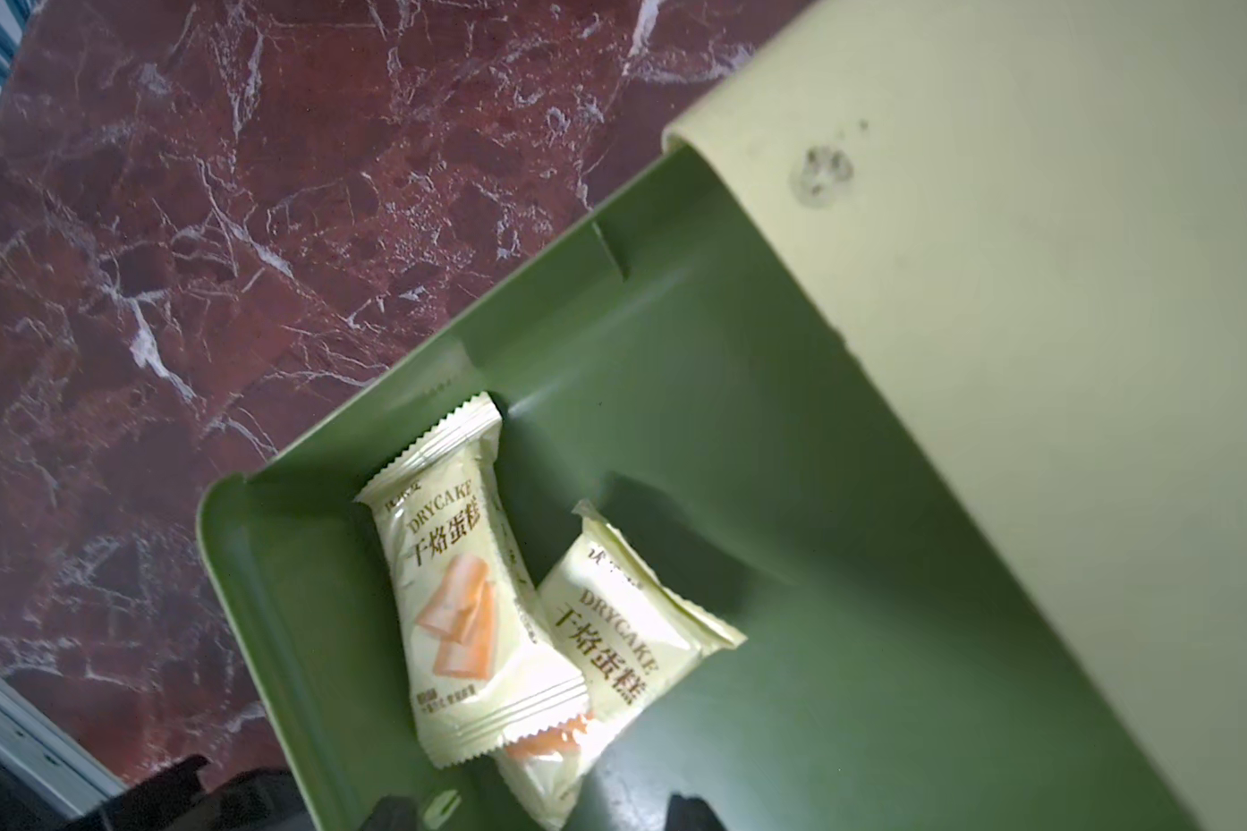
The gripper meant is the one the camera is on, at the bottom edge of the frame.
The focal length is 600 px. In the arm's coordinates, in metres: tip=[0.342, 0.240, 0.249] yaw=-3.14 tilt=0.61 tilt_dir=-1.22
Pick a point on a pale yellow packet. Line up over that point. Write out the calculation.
Pale yellow packet: at (494, 683)
Where the gripper would land: (599, 716)
Gap right in the image ≈ -0.025 m
Gap up in the image ≈ 0.009 m
Image right, in the arm's axes = (cos(yaw), sin(yaw)) = (cos(-3.14), sin(-3.14)) = (-1.000, -0.002)
Image up, in the arm's axes = (-sin(yaw), cos(yaw)) = (0.002, -1.000)
Move = gap right × image right + gap up × image up = -0.025 × (-1.000, -0.002) + 0.009 × (0.002, -1.000) = (0.025, -0.009) m
Goal = tip + move = (0.342, 0.240) + (0.025, -0.009) = (0.367, 0.231) m
Distance to move = √(0.025² + (-0.009)²) = 0.027 m
Lined up already (within 0.02 m)? 0.027 ≥ 0.02, so no
